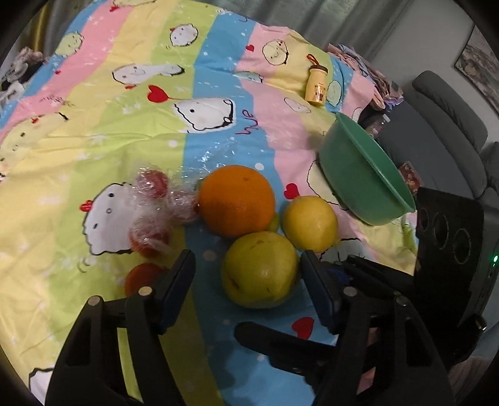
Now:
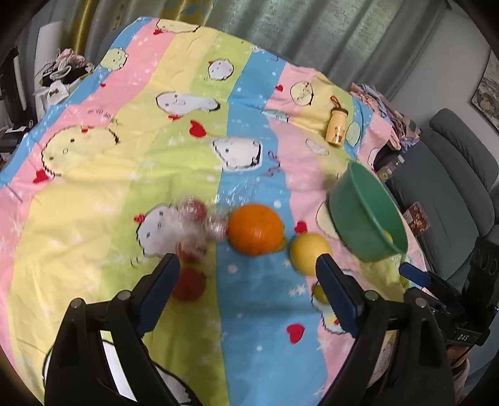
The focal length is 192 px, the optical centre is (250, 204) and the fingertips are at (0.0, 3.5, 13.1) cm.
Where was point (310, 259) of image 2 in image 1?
[309, 228]
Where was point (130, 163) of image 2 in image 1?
[77, 141]
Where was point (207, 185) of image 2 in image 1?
[169, 152]
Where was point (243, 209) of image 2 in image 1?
[218, 173]
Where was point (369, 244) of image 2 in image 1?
[374, 204]
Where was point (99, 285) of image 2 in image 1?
[50, 301]
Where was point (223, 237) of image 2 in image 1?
[193, 215]
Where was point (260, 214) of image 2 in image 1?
[243, 177]
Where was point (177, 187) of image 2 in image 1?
[132, 159]
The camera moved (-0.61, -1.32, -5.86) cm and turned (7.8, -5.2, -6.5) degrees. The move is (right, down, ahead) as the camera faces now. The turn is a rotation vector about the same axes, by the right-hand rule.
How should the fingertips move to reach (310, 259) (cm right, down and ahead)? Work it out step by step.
In image 1: (309, 228)
Lens distortion: too large to triangulate
Depth by eye ≈ 21.1 cm
Right of the camera ≈ 7.1 cm
Down from the camera ≈ 6.5 cm
Offset = (right, down, depth) - fingertips = (7.1, 6.5, 21.1) - (0.0, 3.5, 13.1) = (7.1, 3.0, 8.0) cm
Between the fingers? no
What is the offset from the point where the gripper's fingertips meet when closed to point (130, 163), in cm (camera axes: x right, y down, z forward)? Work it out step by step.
In image 1: (77, 141)
Lens distortion: too large to triangulate
Depth by eye ≈ 22.5 cm
Right of the camera ≈ -16.8 cm
Down from the camera ≈ -5.7 cm
Offset = (right, down, depth) - fingertips = (-16.8, -5.7, 22.5) - (0.0, 3.5, 13.1) = (-16.8, -9.2, 9.4) cm
Between the fingers? no
